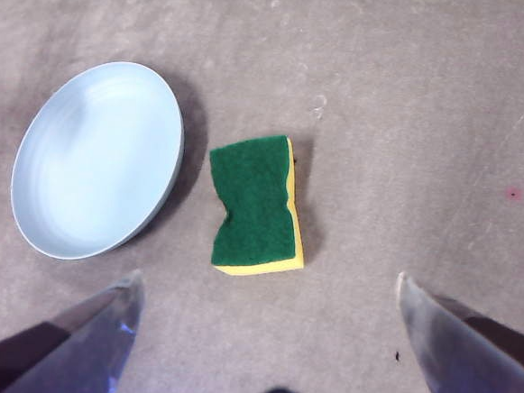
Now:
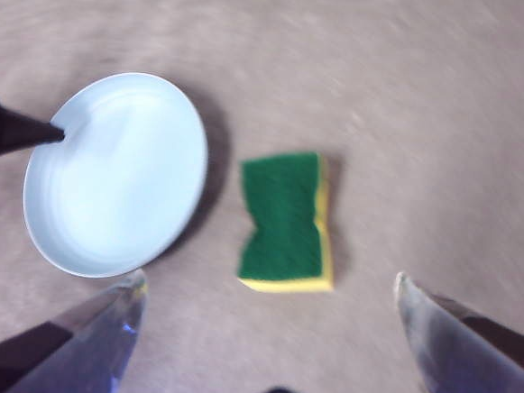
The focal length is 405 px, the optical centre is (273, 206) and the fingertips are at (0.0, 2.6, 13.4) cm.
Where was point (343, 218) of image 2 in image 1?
[313, 198]
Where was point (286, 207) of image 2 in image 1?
[257, 192]
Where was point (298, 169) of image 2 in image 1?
[268, 154]
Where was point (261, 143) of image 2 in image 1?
[229, 130]
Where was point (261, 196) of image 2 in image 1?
[231, 182]
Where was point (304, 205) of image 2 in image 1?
[275, 188]
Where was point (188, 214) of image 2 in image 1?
[161, 202]
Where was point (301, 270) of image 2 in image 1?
[274, 252]
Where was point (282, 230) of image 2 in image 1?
[254, 214]
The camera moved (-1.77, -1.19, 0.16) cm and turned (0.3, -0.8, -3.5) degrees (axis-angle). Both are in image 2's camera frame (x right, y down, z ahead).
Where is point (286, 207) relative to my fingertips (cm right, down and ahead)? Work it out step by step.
Match in image 1: (257, 192)
Lens distortion: small
With the camera's turn undone = (257, 192) rotated by (-0.3, 0.8, 3.5) degrees = (263, 193)
Disparity in x = 263 - 286 = -23 px
Pixels from centre = 263 - 273 = -10 px
Depth = (focal length * move right - pixels from centre * move ahead) / disparity = (405 * (-1.77) - (-10) * 0.16) / (-23) = (-716.85 - (-1.6)) / (-23) = -715.25 / (-23) = 31.1 cm
Right of the camera = (x - centre x) * depth / focal length = (286 - 273) * 31.1 / 405 = 1.0 cm
Down from the camera = (y - centre y) * depth / focal length = (207 - 206) * 31.1 / 405 = 0.1 cm
From the fingertips = (right, down, depth) - fingertips = (1.0, 0.1, 31.1) - (0.0, 2.6, 13.4) = (1.0, -2.5, 17.7) cm
Between the fingers? no
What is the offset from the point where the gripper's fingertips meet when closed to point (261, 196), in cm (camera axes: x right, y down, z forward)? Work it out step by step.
Match in image 1: (231, 182)
Lens distortion: small
With the camera's turn undone = (231, 182) rotated by (-0.3, 0.8, 3.5) degrees = (238, 182)
Disparity in x = 238 - 261 = -23 px
Pixels from centre = 238 - 273 = -35 px
Depth = (focal length * move right - pixels from centre * move ahead) / disparity = (405 * (-1.77) - (-35) * 0.16) / (-23) = (-716.85 - (-5.6)) / (-23) = -711.25 / (-23) = 30.9 cm
Right of the camera = (x - centre x) * depth / focal length = (261 - 273) * 30.9 / 405 = -0.9 cm
Down from the camera = (y - centre y) * depth / focal length = (196 - 206) * 30.9 / 405 = -0.8 cm
From the fingertips = (right, down, depth) - fingertips = (-0.9, -0.8, 30.9) - (0.0, 2.6, 13.4) = (-0.9, -3.4, 17.5) cm
Between the fingers? no
